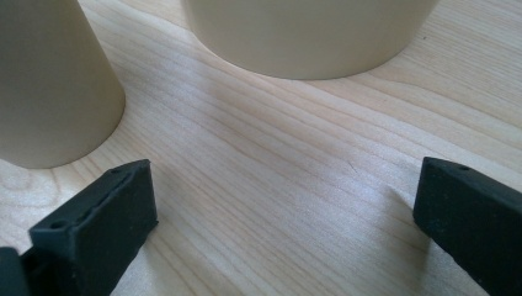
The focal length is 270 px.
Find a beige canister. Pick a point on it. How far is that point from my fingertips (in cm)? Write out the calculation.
Where the fingertips would meet: pixel (281, 163), depth ≈ 11.2 cm
Beige canister: pixel (299, 40), depth ≈ 10.6 cm
Forward = object depth - fingertip depth = 10.6 - 11.2 = -0.6 cm
Right of the fingertips ≈ 0.7 cm
Down from the fingertips ≈ -4.9 cm
Straight-line distance = sqrt(forward^2 + right^2 + down^2) = sqrt((-0.6)^2 + 0.7^2 + (-4.9)^2) = 5.0 cm
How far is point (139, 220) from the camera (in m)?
0.072
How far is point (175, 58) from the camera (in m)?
0.130
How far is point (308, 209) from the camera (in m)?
0.097
